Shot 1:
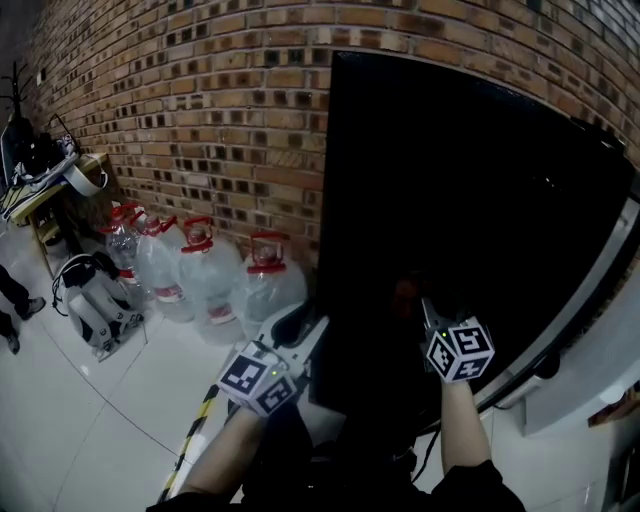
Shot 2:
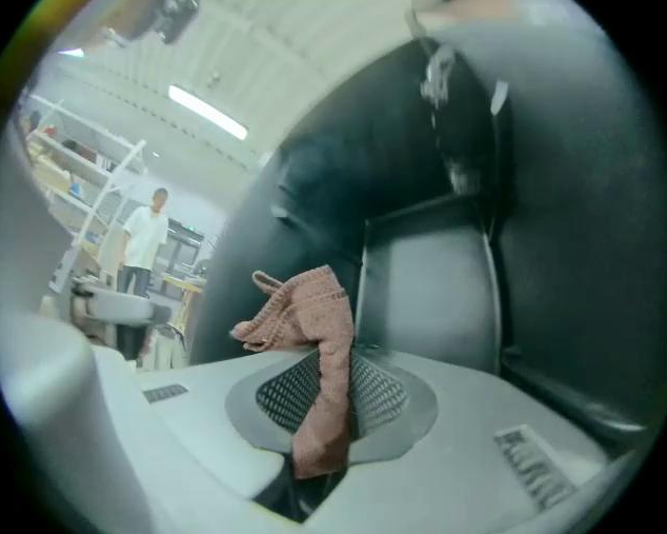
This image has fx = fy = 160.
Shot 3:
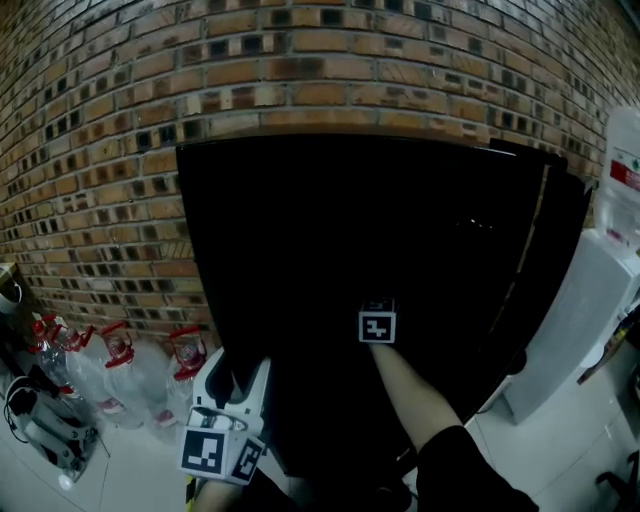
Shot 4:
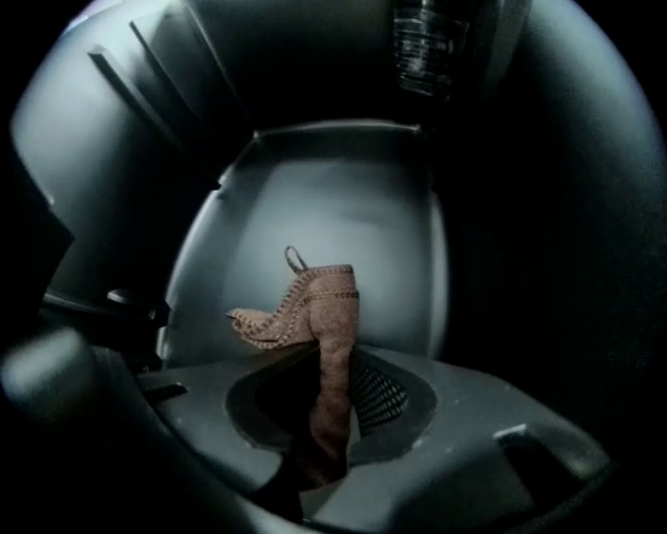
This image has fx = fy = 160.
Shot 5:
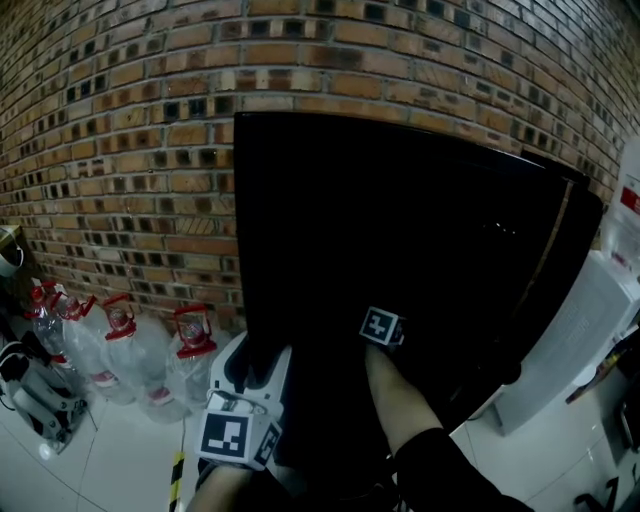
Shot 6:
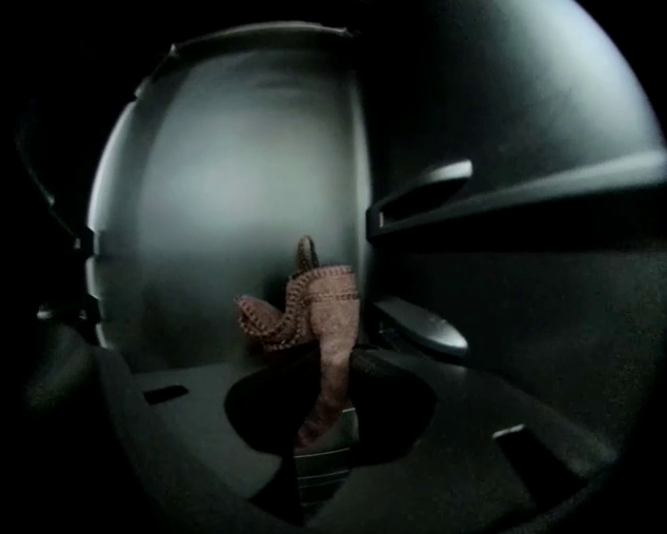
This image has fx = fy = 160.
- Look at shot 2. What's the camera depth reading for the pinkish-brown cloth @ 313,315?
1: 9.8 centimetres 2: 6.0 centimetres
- 1
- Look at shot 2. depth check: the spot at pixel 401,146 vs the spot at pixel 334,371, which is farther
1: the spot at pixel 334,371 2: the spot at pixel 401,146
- 2
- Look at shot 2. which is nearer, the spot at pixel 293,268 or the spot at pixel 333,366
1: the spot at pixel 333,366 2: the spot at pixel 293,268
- 1
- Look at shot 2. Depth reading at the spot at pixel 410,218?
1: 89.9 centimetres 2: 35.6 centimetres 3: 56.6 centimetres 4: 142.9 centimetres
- 2
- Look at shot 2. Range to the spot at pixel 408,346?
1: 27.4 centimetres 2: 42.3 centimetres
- 1
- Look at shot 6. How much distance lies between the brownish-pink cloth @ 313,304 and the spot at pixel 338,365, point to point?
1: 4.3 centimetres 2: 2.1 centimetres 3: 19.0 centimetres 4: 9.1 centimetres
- 1
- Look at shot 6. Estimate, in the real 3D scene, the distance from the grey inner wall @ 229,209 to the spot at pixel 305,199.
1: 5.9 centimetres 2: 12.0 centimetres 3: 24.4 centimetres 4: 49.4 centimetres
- 1
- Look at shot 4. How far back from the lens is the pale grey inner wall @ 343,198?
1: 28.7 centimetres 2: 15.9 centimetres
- 2
